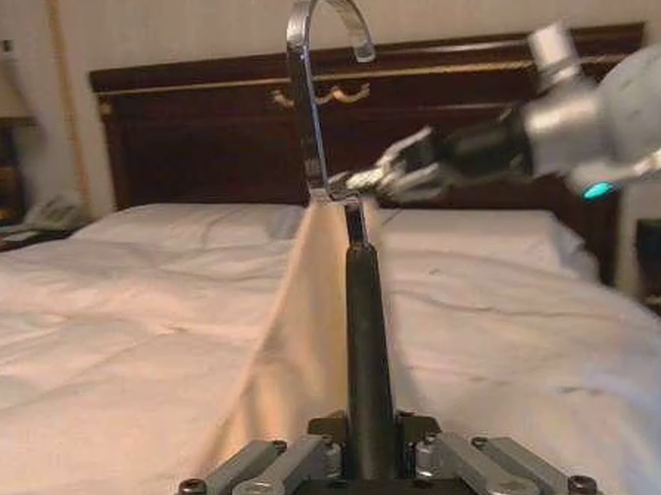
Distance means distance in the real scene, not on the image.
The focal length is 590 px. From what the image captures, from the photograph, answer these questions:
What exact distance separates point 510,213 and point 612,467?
1.23m

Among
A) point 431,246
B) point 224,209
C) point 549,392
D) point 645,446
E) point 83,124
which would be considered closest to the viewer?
point 645,446

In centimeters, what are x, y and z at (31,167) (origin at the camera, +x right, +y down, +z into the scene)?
(-136.7, -36.3, 270.7)

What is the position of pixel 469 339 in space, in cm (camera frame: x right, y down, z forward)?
(23.1, 15.2, 95.4)

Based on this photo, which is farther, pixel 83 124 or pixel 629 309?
pixel 83 124

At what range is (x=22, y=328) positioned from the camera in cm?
119.4

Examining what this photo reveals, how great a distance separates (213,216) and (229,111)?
0.43 metres

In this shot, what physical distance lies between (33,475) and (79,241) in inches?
49.34

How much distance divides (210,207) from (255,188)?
181 millimetres

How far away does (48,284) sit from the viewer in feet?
4.46

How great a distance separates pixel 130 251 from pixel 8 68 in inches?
60.66

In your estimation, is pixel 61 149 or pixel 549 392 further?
pixel 61 149

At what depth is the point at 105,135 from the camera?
2395 millimetres

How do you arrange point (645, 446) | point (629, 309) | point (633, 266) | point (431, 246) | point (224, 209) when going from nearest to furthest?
1. point (645, 446)
2. point (629, 309)
3. point (431, 246)
4. point (633, 266)
5. point (224, 209)

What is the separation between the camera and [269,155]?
2162mm

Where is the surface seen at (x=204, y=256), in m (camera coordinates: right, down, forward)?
(-0.301, 0.023, 1.405)

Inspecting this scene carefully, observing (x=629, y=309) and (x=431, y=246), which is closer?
(x=629, y=309)

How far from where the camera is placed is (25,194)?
2761 mm

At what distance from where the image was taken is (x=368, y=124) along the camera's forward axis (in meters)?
2.01

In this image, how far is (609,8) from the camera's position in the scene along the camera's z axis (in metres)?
1.71

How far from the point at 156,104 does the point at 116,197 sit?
0.44 meters

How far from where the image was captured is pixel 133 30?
2330 mm

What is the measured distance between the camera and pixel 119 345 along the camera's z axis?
1.05 m
